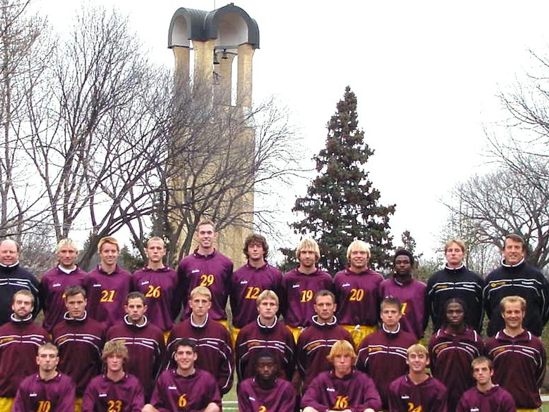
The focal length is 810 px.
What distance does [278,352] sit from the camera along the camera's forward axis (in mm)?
8674

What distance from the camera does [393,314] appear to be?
8.49m

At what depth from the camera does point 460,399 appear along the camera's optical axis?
8.09m

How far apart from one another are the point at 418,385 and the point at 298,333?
1721 mm

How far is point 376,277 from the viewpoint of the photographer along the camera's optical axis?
930cm

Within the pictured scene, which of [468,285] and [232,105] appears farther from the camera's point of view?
[232,105]

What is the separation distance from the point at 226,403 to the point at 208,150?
8.99m

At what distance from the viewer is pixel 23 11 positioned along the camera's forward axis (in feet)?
37.2

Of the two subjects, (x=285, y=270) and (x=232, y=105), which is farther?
(x=285, y=270)

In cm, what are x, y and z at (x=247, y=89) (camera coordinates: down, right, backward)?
(-443, -101, -3082)

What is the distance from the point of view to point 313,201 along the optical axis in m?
36.7

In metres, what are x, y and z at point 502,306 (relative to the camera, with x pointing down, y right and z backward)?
(1.04, 2.36, -8.37)

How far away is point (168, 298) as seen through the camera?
9.43 meters

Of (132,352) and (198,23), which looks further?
(198,23)

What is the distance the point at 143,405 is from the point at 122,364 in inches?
18.5

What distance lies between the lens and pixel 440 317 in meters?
8.92

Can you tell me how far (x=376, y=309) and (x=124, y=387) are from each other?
3.02m

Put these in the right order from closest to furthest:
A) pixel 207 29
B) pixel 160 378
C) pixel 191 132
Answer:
pixel 160 378 → pixel 191 132 → pixel 207 29

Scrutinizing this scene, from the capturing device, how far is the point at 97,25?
22372 mm

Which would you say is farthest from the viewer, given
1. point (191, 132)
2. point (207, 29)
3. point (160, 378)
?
point (207, 29)

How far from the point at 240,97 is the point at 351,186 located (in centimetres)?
858

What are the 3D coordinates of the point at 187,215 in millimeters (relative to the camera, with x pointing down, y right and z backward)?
(332, -3206, -29605)

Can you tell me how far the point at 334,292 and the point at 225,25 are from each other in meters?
26.8
